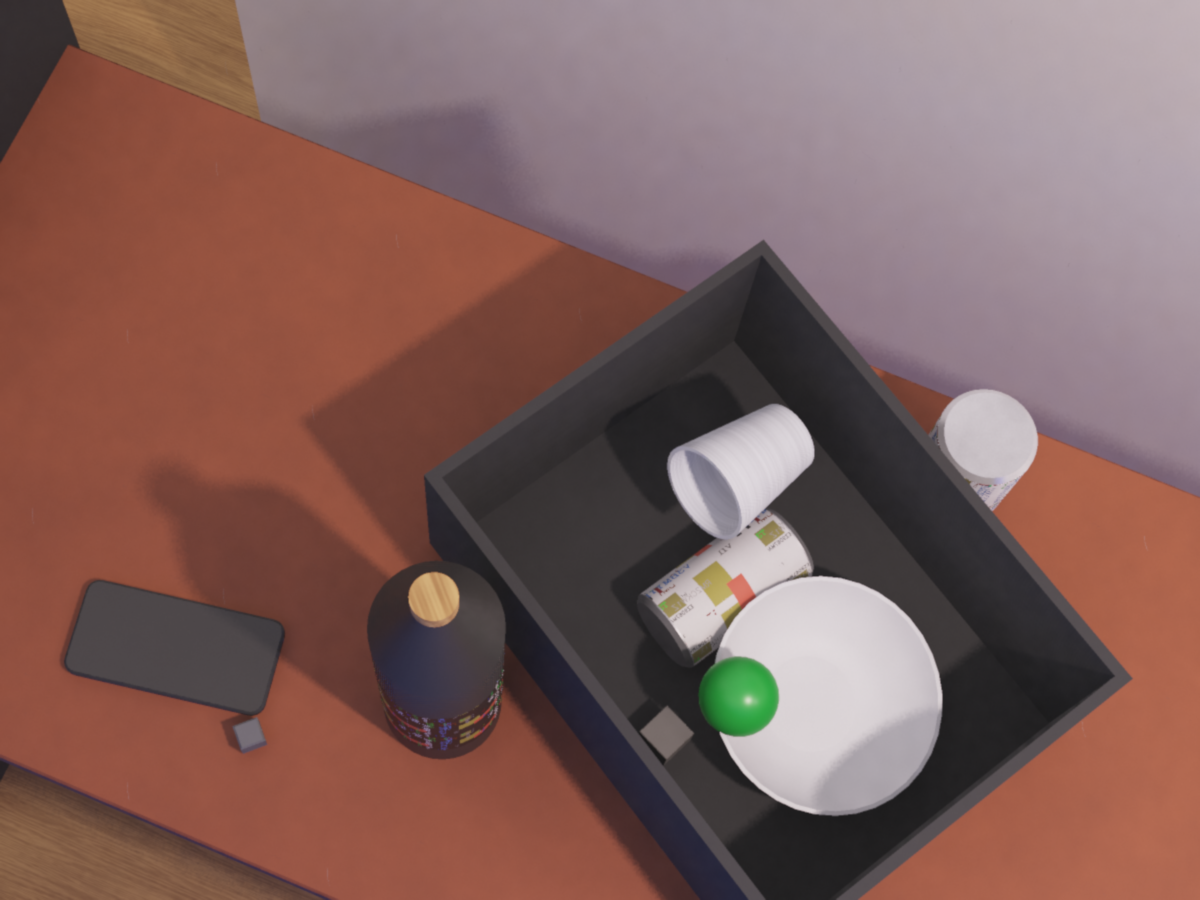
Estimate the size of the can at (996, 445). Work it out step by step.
Physical size ≈ 7.3 cm
Opposite edges: (956, 398), (1021, 475)
Apparent size = √((1021 − 956)² + (475 − 398)²) = 101 px
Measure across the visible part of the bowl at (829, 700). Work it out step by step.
Physical size ≈ 17.2 cm
Opposite edges: (821, 577), (838, 814)
Apparent size = √((838 − 821)² + (814 − 577)²) = 238 px
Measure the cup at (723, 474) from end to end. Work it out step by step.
Physical size ≈ 10.6 cm
Opposite edges: (686, 511), (789, 411)
Apparent size = √((789 − 686)² + (511 − 411)²) = 144 px
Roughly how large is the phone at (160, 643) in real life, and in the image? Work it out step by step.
Physical size ≈ 15.2 cm
Opposite edges: (75, 624), (274, 670)
Apparent size = √((274 − 75)² + (670 − 624)²) = 204 px
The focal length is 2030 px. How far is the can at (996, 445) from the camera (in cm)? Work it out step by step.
Depth = focal length × physical size ÷ apparent size = 2030 × 7.3 ÷ 101 = 146.7 cm
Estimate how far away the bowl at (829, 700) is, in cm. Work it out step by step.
Depth = focal length × physical size ÷ apparent size = 2030 × 17.2 ÷ 238 = 146.7 cm
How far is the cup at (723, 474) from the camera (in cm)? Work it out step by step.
Depth = focal length × physical size ÷ apparent size = 2030 × 10.6 ÷ 144 = 149.4 cm
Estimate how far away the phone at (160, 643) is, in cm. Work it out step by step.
Depth = focal length × physical size ÷ apparent size = 2030 × 15.2 ÷ 204 = 151.3 cm
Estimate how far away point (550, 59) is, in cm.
193.0
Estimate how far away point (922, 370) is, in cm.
223.2
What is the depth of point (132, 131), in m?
1.643
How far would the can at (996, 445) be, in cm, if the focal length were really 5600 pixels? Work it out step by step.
Depth = focal length × physical size ÷ apparent size = 5600 × 7.3 ÷ 101 = 404.8 cm
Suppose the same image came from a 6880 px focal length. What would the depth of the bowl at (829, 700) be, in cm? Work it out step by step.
Depth = focal length × physical size ÷ apparent size = 6880 × 17.2 ÷ 238 = 497.2 cm
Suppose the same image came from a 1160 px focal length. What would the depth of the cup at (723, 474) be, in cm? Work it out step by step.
Depth = focal length × physical size ÷ apparent size = 1160 × 10.6 ÷ 144 = 85.4 cm
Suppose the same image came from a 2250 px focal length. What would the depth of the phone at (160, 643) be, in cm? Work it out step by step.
Depth = focal length × physical size ÷ apparent size = 2250 × 15.2 ÷ 204 = 167.6 cm
